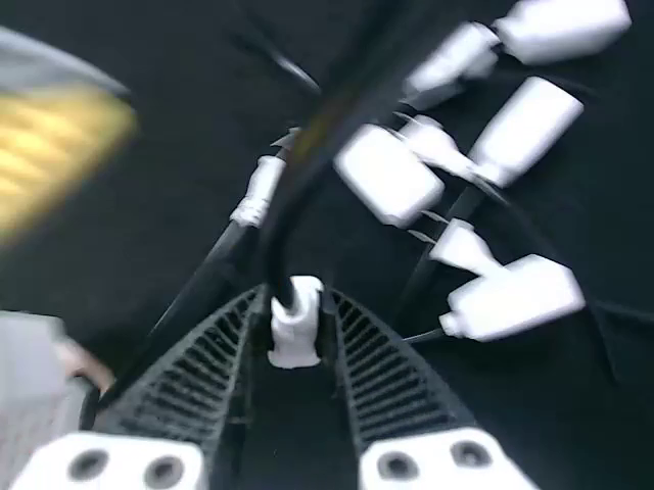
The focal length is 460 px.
How far away does the surface at (388, 173) sit from the point where this was shot? [centimeters]
About 23.5 centimeters from the camera.
the small white plug @ (294, 329) or the surface at (406, 242) nearer to camera
The small white plug @ (294, 329), it seems.
Say whether the surface at (196, 357) is located less than 7.5 centimeters from the camera that shot this. Reply YES or NO.
NO
